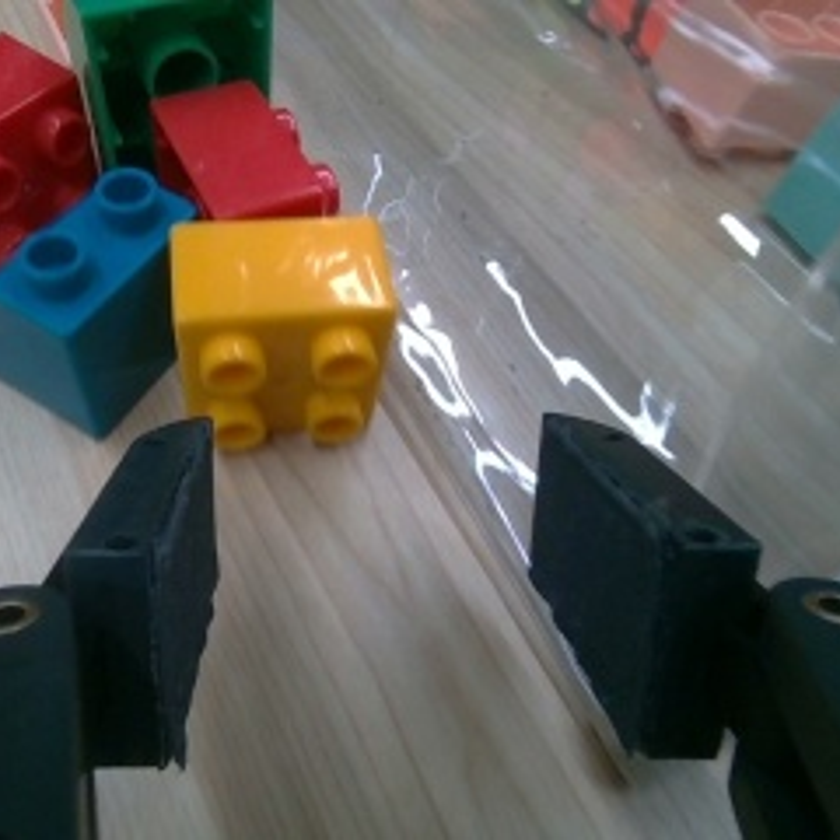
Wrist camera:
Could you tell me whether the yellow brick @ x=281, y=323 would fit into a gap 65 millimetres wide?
Yes
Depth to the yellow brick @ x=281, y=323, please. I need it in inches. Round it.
4 inches
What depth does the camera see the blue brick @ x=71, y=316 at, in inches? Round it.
4 inches
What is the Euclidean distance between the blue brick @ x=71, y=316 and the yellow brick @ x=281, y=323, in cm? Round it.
3 centimetres
